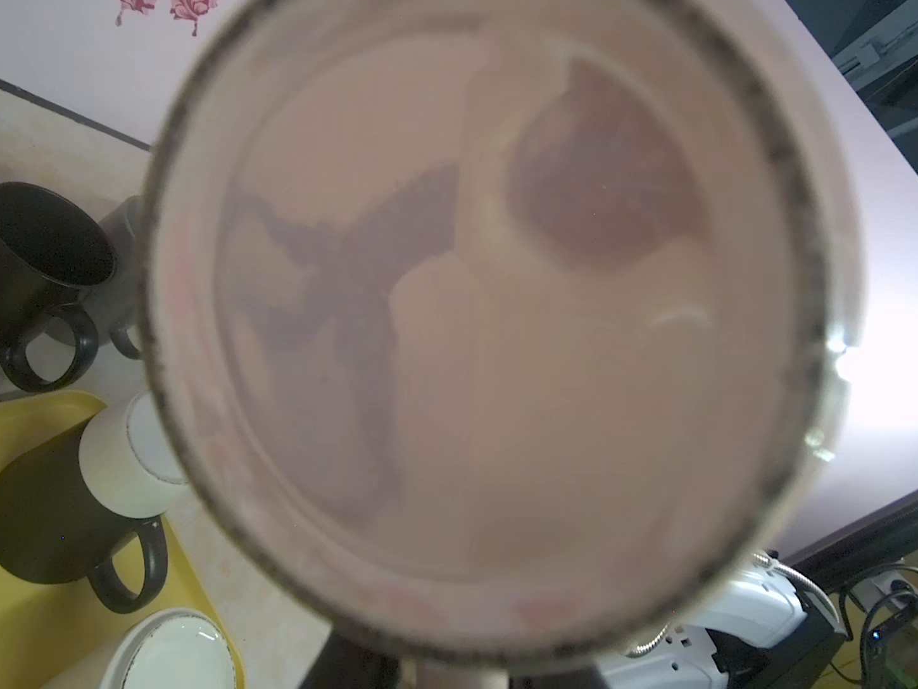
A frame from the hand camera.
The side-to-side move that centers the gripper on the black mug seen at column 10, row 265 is 26.3 cm to the left.
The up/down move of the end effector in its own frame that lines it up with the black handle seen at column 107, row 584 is 19.7 cm down.
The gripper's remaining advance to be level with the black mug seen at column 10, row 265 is 18.0 cm.
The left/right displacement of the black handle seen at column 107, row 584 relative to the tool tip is 22.0 cm to the left.
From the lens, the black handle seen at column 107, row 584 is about 27.8 cm away.
